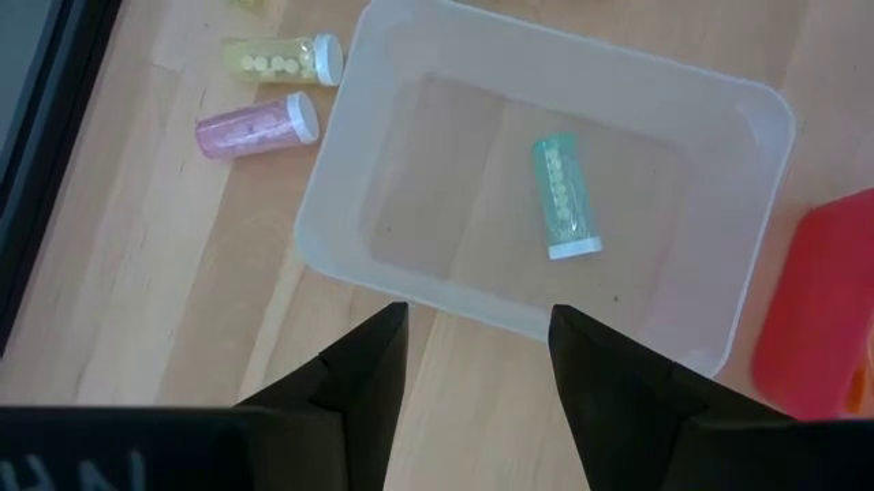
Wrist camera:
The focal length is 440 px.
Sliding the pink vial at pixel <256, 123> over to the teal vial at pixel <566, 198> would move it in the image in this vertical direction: down.
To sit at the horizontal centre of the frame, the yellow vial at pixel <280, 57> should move right.
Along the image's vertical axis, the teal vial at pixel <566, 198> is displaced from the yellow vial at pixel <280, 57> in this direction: down.
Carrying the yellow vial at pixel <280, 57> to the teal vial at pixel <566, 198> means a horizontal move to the right in the frame.
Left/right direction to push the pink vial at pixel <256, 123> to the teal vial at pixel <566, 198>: right.
